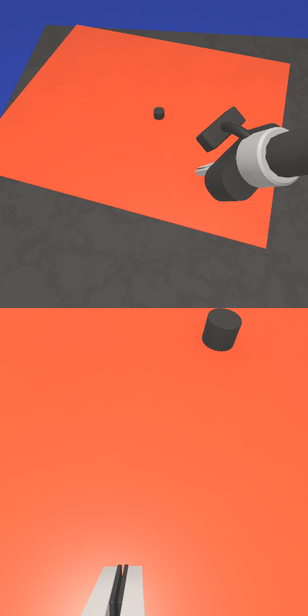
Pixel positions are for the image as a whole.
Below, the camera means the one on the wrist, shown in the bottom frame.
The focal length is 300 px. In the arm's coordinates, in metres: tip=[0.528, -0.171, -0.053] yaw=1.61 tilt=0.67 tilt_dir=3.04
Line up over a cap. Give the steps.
Cap: at (221, 329)
Going straight down, the gripper lands at: (123, 581)
Error right in the image ≈ 0.050 m
Error up in the image ≈ 0.124 m
Image right, in the arm's axes = (cos(yaw), sin(yaw)) = (cos(1.61), sin(1.61)) = (-0.039, 0.999)
Image up, in the arm's axes = (-sin(yaw), cos(yaw)) = (-0.999, -0.039)
Move = error right · image right + error up · image up = 0.050 · (-0.039, 0.999) + 0.124 · (-0.999, -0.039) = (-0.126, 0.045) m
Goal = tip + move = (0.528, -0.171) + (-0.126, 0.045) = (0.402, -0.126) m
Length of the move = √((-0.126)² + 0.045²) = 0.134 m
Already lined up (within 0.02 m)? 0.134 ≥ 0.02, so no
